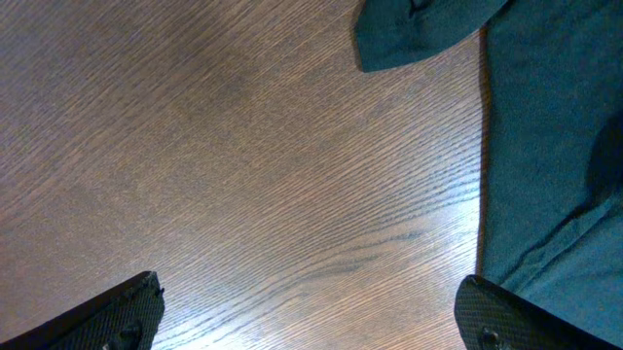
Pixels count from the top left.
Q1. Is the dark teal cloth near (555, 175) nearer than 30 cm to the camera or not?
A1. Yes.

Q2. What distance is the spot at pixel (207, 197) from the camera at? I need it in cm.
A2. 22.7 cm.

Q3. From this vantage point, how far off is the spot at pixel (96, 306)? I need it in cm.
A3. 6.8 cm.

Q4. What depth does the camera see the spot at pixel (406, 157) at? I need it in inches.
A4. 8.2 in.

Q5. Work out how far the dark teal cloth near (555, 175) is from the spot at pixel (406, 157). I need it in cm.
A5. 9.5 cm.

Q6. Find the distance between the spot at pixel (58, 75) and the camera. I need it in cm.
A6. 21.3 cm.

